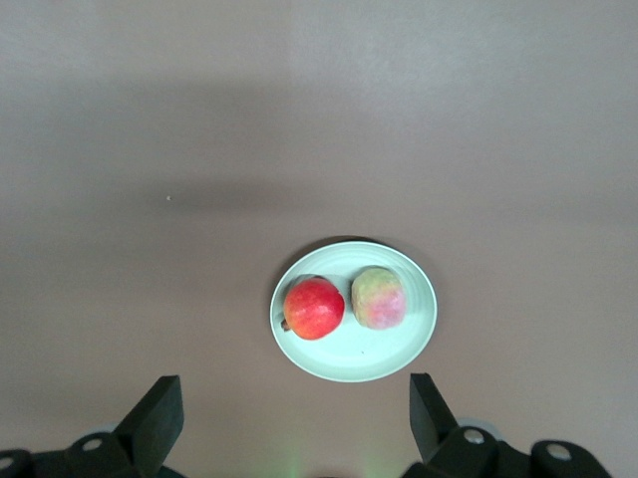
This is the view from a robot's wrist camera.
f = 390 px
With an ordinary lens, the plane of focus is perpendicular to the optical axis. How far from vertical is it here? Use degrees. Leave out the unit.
67
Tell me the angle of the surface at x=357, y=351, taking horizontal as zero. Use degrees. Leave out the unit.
6
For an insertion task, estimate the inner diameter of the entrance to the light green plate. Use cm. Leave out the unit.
21.2
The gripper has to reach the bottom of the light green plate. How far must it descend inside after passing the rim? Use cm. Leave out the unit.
2.0
